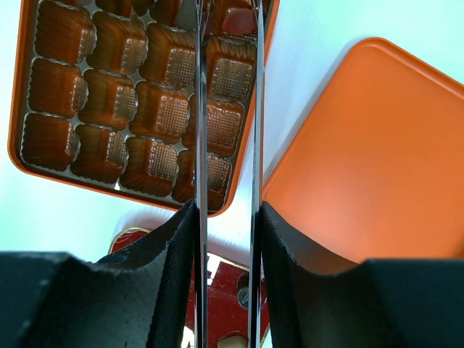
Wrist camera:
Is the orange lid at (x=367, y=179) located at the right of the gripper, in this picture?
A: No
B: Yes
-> B
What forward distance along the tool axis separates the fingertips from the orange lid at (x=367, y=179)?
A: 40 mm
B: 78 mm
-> B
